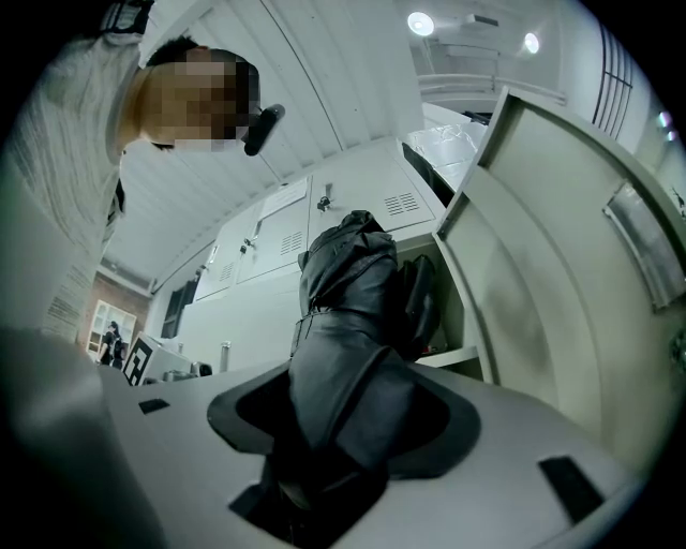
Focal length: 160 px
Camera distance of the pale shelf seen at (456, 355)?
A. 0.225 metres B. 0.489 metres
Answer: A
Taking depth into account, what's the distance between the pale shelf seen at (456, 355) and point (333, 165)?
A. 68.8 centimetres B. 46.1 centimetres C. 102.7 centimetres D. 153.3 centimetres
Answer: A
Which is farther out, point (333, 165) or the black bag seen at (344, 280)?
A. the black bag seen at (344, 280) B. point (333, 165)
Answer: B
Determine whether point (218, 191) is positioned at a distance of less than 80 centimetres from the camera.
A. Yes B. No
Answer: B
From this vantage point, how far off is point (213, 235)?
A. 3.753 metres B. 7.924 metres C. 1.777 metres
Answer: C
